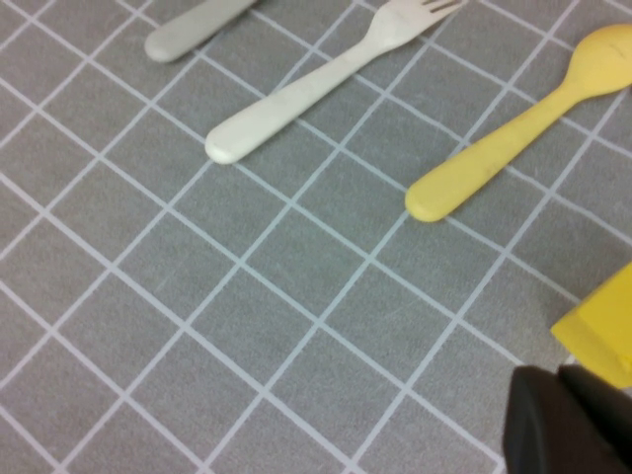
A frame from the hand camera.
**Question:** Next, the distance between the worktop located at (x=296, y=326) and the surface at (x=468, y=263).
(1) 4.0 centimetres
(2) 1.9 centimetres
(3) 8.4 centimetres
(4) 17.7 centimetres
**Answer:** (3)

**Question:** What's the distance to the surface at (x=570, y=299) from the camera position?
(1) 13.1 centimetres
(2) 54.9 centimetres
(3) 26.8 centimetres
**Answer:** (3)

**Question:** For the surface at (x=459, y=459) and the surface at (x=251, y=51), whose distance to the camera is larger?
(1) the surface at (x=251, y=51)
(2) the surface at (x=459, y=459)
**Answer:** (1)

**Question:** distance camera the worktop located at (x=296, y=326)
(1) 27.2 centimetres
(2) 14.1 centimetres
(3) 7.3 centimetres
(4) 3.8 centimetres
**Answer:** (1)

**Question:** Distance of the white fork located at (x=316, y=84) relative to the surface at (x=459, y=459)?
(1) 63.7 centimetres
(2) 19.1 centimetres
(3) 34.9 centimetres
**Answer:** (2)

**Question:** Judge whether the surface at (x=353, y=207) lies more than 58 centimetres away from the camera.
(1) Yes
(2) No
**Answer:** (2)

**Question:** Less than 10 centimetres between the lens and the white fork located at (x=316, y=84)?
(1) No
(2) Yes
**Answer:** (1)

